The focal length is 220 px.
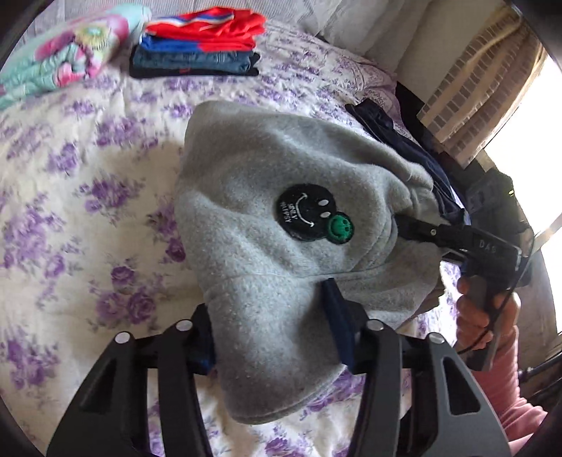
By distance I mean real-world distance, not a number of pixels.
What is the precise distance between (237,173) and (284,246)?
4.9 centimetres

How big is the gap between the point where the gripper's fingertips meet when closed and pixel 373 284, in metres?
0.06

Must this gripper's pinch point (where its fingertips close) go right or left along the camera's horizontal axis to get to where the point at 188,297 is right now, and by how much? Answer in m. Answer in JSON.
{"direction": "left", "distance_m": 0.062}

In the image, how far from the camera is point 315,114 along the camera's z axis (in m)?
0.39

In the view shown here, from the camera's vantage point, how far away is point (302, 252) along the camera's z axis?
118 millimetres

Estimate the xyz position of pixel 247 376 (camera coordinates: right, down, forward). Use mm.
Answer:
(-13, 61, 75)

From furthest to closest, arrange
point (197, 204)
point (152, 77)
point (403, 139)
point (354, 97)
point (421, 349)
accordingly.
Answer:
point (354, 97)
point (403, 139)
point (152, 77)
point (197, 204)
point (421, 349)

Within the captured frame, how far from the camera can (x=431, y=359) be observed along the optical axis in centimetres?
5.2

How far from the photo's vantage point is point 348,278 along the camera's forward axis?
0.423 feet

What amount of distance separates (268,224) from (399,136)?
1.753 ft

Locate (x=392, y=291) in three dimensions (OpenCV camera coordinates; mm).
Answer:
(77, 41, 128)

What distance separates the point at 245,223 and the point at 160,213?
9.4cm

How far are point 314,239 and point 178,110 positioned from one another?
254 millimetres

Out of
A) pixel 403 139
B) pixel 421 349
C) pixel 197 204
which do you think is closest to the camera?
pixel 421 349

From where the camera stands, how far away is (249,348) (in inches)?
3.11

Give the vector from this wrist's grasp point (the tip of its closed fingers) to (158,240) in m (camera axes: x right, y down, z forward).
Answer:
(-0.092, -0.028, 0.017)

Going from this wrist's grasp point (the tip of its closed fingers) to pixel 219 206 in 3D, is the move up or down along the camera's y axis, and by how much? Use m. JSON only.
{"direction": "up", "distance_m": 0.048}

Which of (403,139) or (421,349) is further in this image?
(403,139)

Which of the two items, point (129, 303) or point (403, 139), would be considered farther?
point (403, 139)

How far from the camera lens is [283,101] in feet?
1.17

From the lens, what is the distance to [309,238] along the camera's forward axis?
12.1cm

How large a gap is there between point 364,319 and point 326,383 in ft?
0.14

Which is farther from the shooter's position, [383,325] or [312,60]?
[312,60]

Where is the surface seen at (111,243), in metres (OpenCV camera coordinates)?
(-0.127, 0.009, 0.128)

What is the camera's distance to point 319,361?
0.09m

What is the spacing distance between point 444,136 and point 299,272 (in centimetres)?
84.1

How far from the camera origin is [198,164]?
0.418 feet
